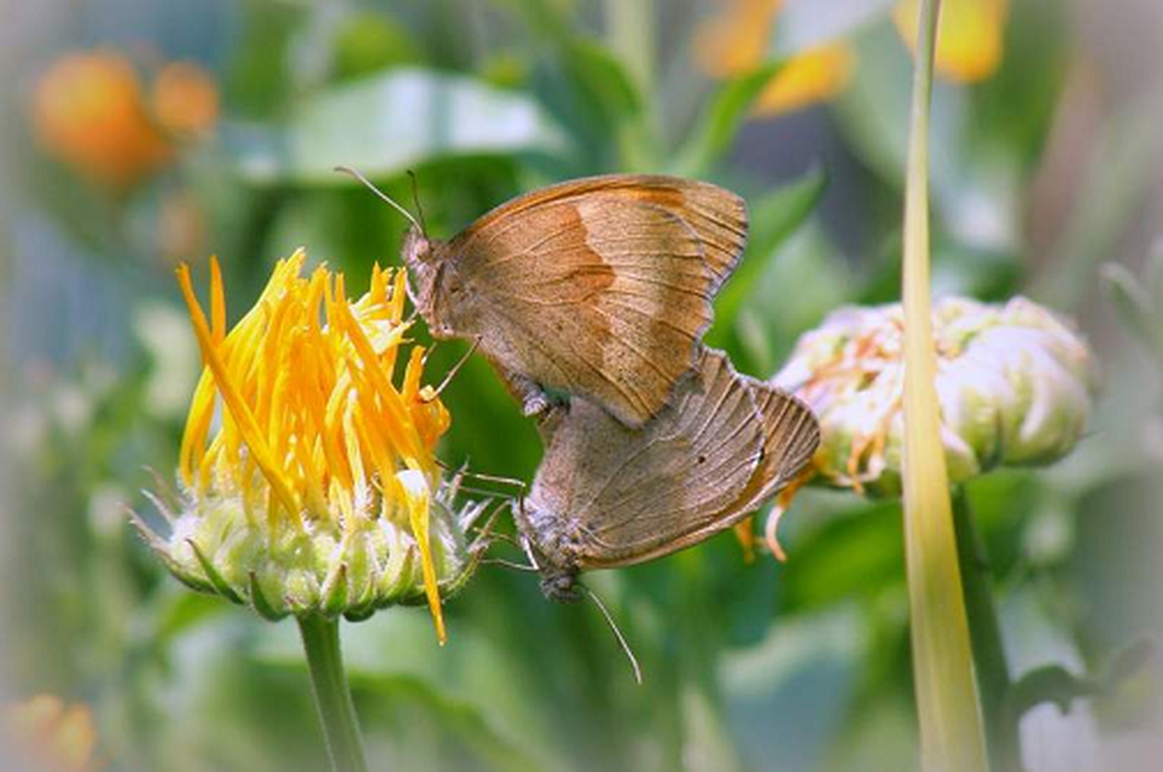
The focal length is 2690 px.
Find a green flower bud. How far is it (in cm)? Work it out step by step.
Location: (977, 388)
Edge pixels: (777, 383), (1095, 379)
Span in the image = sqrt((1095 - 777)**2 + (383 - 379)**2) = 318 px
True span ~ 2.7 cm
Depth = focal length * true span / span in the image = 2690 * 2.7 / 318 = 22.8 cm
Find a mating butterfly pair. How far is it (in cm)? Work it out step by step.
Location: (616, 365)
Edge pixels: (537, 194), (698, 540)
Span in the image = sqrt((698 - 537)**2 + (540 - 194)**2) = 382 px
True span ~ 3.2 cm
Depth = focal length * true span / span in the image = 2690 * 3.2 / 382 = 22.5 cm
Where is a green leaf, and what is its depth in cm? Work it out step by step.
Location: (392, 127)
Edge pixels: (229, 148), (542, 111)
Span in the image = sqrt((542 - 229)**2 + (148 - 111)**2) = 315 px
True span ~ 3.3 cm
Depth = focal length * true span / span in the image = 2690 * 3.3 / 315 = 28.2 cm
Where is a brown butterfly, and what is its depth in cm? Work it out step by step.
Location: (586, 286)
Edge pixels: (420, 309), (735, 263)
Span in the image = sqrt((735 - 420)**2 + (309 - 263)**2) = 318 px
True span ~ 2.7 cm
Depth = focal length * true span / span in the image = 2690 * 2.7 / 318 = 22.8 cm
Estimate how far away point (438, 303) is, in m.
0.237
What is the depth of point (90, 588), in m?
0.286
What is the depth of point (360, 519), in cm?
20.2
